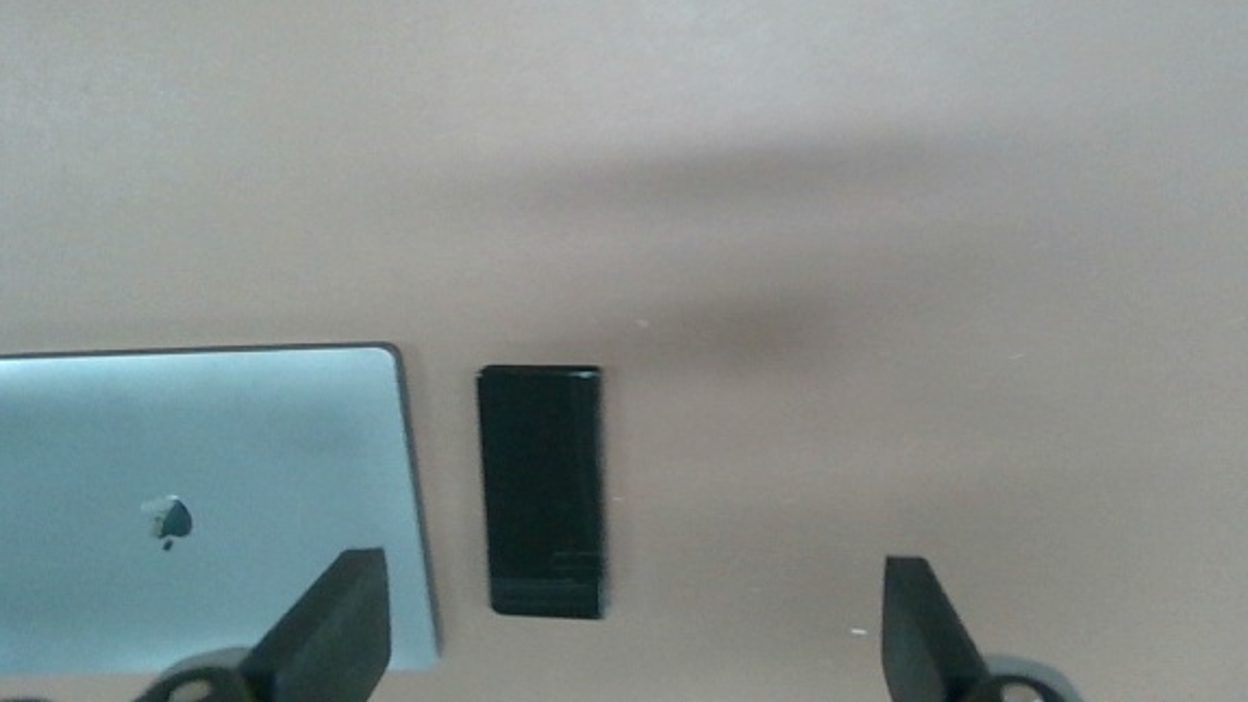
Width across the phone, please. Use mm. Roughly is fine. Spell it out.
Seventy-two millimetres

Depth reading at the laptop in mm? Roughly is fine. Spell it out.
Five hundred nine millimetres

Please tell me the depth of the phone as seen from the camera. Use mm. Roughly is fine. Spell it out.
Four hundred ninety-six millimetres

